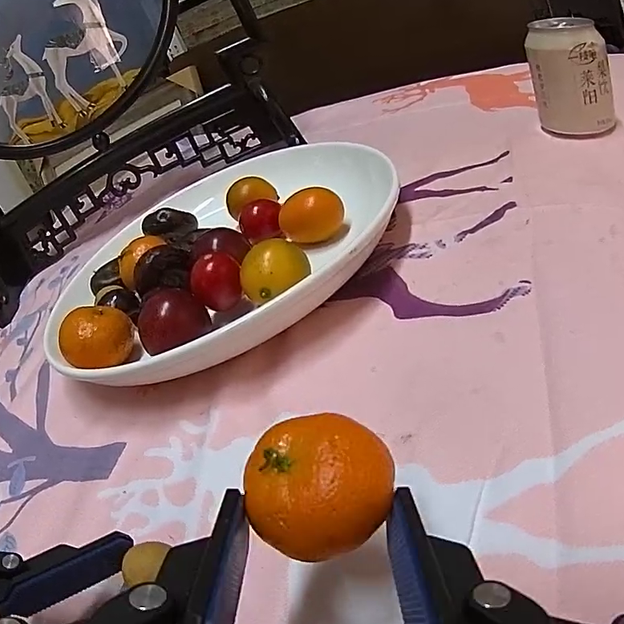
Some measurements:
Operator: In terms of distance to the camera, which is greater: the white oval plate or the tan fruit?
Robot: The white oval plate is more distant.
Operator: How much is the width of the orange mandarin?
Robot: Something like 1.4 in.
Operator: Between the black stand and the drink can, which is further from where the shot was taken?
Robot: The black stand, by depth.
